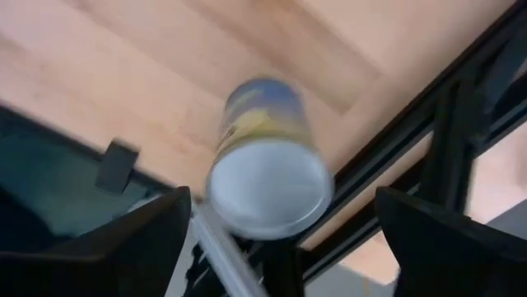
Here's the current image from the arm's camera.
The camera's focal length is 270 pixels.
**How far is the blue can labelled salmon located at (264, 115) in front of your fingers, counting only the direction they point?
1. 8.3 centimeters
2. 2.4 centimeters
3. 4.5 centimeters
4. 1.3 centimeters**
3

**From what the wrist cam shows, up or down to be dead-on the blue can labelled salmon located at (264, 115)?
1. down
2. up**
2

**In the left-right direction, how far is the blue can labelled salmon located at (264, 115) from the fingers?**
0.9 centimeters to the left

